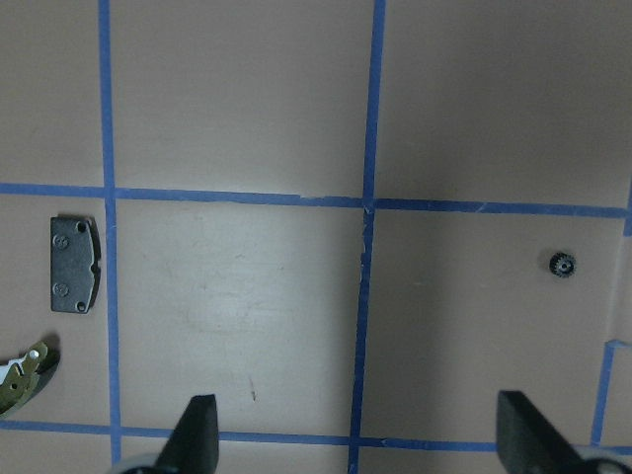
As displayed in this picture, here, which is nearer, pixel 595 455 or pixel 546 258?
pixel 546 258

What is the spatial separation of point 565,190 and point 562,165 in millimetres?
23

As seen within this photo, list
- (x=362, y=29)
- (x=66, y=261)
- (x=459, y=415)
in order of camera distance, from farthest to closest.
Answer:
(x=459, y=415)
(x=66, y=261)
(x=362, y=29)

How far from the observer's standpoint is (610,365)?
44.8cm

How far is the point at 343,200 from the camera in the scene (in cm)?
42.4

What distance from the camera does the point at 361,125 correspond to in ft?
1.355

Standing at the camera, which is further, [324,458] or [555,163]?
[324,458]

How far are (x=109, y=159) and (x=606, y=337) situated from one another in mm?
502

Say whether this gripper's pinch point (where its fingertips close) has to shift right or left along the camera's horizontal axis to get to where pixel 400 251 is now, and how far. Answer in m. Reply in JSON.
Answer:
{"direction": "right", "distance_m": 0.065}

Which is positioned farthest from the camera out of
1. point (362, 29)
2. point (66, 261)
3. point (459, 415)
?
point (459, 415)

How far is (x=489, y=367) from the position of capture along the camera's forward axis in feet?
1.476

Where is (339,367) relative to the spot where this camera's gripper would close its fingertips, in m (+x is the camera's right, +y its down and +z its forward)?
(0.008, 0.070, 0.291)

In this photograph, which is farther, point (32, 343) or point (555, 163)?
point (32, 343)

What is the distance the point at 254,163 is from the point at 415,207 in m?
0.154

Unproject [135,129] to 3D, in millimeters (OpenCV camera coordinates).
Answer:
(-166, -99, 416)

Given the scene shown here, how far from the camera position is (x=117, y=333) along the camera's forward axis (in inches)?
17.63

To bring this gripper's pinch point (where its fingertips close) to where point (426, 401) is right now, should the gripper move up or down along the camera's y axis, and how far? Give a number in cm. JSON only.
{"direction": "down", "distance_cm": 10.5}

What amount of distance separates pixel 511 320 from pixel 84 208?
0.418m

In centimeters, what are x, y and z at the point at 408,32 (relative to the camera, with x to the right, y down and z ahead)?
(7.8, -18.1, 40.0)

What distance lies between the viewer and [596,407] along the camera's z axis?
1.495 feet

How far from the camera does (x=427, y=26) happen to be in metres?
0.399

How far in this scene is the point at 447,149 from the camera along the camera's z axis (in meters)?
0.416

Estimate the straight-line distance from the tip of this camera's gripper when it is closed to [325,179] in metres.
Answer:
0.284

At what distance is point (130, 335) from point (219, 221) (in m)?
0.144

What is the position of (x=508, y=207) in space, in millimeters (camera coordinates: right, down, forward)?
(175, -29, 424)

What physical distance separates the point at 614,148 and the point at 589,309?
0.152 meters

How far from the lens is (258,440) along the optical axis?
0.465 m
